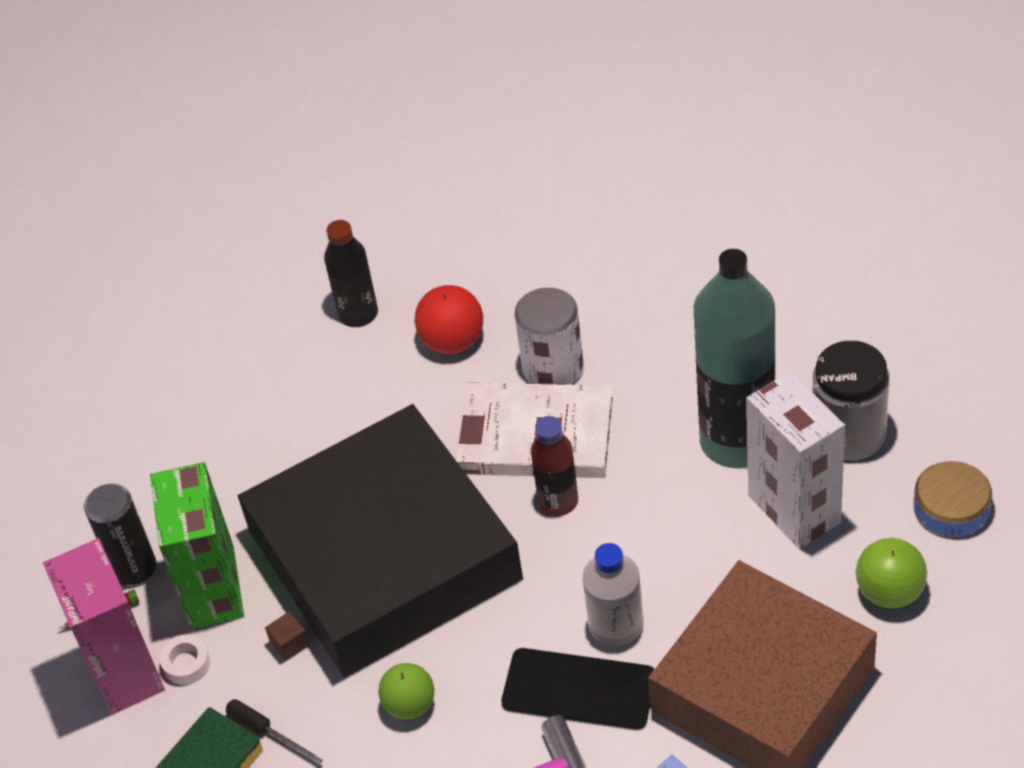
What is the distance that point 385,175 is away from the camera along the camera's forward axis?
2844 mm

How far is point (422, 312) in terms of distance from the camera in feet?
8.534

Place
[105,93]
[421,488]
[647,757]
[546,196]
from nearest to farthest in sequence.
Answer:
[647,757] < [421,488] < [546,196] < [105,93]

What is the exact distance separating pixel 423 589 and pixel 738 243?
0.660 m

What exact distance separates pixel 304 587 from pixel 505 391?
36.9cm

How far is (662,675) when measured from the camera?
7.395 ft

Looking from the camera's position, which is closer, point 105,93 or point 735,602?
point 735,602

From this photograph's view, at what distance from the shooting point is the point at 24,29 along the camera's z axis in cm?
309.5

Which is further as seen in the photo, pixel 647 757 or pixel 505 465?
pixel 505 465

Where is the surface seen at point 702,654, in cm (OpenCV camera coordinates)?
(19.8, 28.2, 226.5)

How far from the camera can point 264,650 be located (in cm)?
240.2

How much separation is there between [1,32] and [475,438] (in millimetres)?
1052

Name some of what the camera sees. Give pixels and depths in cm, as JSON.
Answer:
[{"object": "bottle", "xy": [613, 596], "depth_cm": 229.0}, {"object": "block", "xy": [287, 636], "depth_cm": 237.2}]

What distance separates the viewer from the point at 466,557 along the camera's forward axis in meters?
2.364

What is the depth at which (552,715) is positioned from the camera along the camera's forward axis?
231.1cm

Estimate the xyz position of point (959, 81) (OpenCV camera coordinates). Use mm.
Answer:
(587, -397, 2851)

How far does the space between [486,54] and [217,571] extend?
941mm

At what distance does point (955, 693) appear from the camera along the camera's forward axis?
7.502 feet
